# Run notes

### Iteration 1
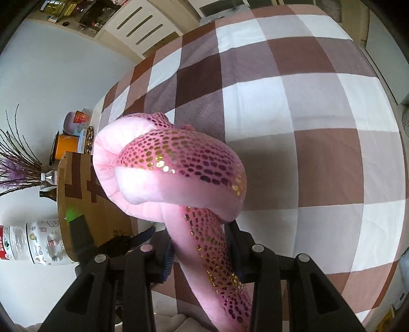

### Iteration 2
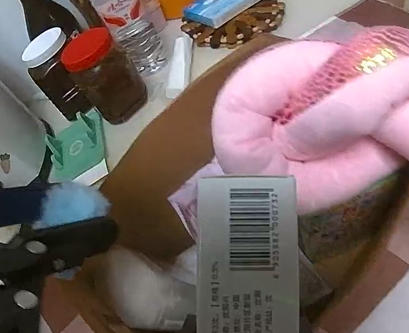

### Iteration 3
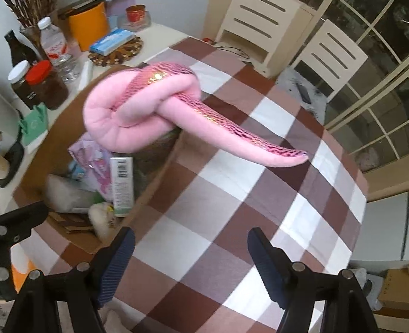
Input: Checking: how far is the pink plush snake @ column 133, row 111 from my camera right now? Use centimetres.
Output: 17.1 cm or so.
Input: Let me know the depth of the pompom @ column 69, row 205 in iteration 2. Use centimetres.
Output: Depth: 17.3 cm.
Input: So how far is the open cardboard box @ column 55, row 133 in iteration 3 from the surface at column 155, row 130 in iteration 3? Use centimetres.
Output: Around 14.0 cm.
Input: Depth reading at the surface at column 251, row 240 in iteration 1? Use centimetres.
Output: I'd estimate 8.6 cm.
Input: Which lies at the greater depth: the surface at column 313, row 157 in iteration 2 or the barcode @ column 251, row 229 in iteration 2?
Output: I'd go with the surface at column 313, row 157 in iteration 2.
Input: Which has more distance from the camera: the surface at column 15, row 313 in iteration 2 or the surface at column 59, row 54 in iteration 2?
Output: The surface at column 59, row 54 in iteration 2 lies farther out.
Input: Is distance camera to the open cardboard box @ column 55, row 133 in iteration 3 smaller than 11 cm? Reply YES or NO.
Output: NO.
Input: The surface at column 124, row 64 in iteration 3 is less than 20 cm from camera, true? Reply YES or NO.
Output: NO.
